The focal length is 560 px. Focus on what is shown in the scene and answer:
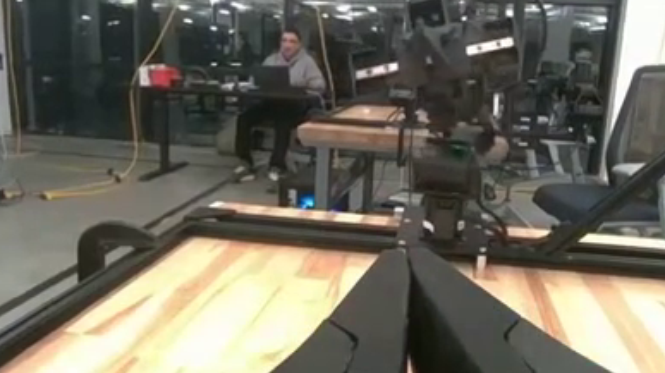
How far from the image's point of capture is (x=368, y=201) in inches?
120.34

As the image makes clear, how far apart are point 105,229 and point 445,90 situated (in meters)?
0.46

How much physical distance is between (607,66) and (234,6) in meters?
2.99

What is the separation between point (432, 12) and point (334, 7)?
4.07 metres

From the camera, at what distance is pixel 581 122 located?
183.5cm

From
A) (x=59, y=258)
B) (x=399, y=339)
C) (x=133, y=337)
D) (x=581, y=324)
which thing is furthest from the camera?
(x=59, y=258)

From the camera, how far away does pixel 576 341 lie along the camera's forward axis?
548 mm

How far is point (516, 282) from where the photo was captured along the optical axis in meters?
0.69

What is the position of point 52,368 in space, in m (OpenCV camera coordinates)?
(-0.235, 0.153, 0.482)

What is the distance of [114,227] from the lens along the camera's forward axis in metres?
0.72

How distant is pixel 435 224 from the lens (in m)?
0.76

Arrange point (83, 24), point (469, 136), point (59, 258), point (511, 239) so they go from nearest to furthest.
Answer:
point (469, 136)
point (511, 239)
point (59, 258)
point (83, 24)

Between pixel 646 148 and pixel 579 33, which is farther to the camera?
pixel 579 33

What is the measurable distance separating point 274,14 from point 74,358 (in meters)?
4.43

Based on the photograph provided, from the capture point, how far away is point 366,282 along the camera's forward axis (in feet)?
0.29

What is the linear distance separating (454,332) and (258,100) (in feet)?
14.29

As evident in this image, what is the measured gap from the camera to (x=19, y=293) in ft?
8.59

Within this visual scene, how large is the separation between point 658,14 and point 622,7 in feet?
0.81

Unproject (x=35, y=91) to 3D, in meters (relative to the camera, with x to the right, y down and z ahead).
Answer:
(-2.719, -0.870, 5.188)

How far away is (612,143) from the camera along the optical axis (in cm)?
240.3

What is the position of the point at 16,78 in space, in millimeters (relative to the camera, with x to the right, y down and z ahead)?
(-2856, -983, 5121)

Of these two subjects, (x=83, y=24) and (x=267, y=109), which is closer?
(x=267, y=109)

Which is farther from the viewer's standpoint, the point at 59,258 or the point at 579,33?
the point at 579,33
